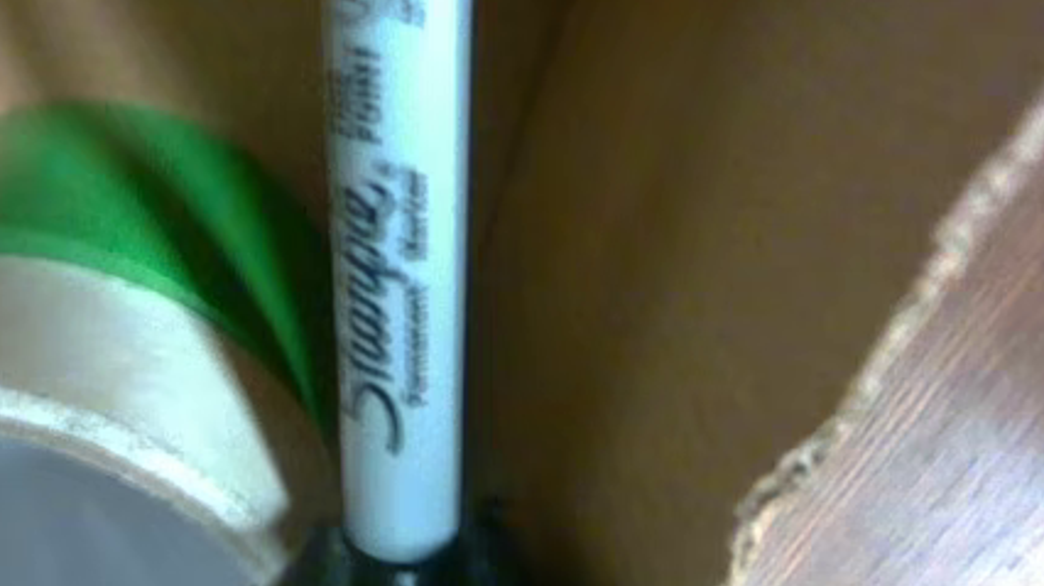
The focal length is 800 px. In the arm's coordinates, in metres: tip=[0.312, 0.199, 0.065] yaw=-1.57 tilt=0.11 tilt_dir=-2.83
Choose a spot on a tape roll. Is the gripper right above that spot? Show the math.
Tape roll: at (23, 373)
Spot straight below the gripper: (410, 552)
Error right in the picture ≈ -0.044 m
Error up in the picture ≈ 0.022 m
Picture right, in the arm's axes = (cos(yaw), sin(yaw)) = (cos(-1.57), sin(-1.57)) = (0.001, -1.000)
Picture up, in the arm's axes = (-sin(yaw), cos(yaw)) = (1.000, 0.001)
Move = error right · picture right + error up · picture up = -0.044 · (0.001, -1.000) + 0.022 · (1.000, 0.001) = (0.022, 0.044) m
Target = tip + move = (0.312, 0.199) + (0.022, 0.044) = (0.334, 0.243) m
Length of the move = √(0.022² + 0.044²) = 0.049 m
Lined up (within 0.02 m)? 0.049 ≥ 0.02, so no
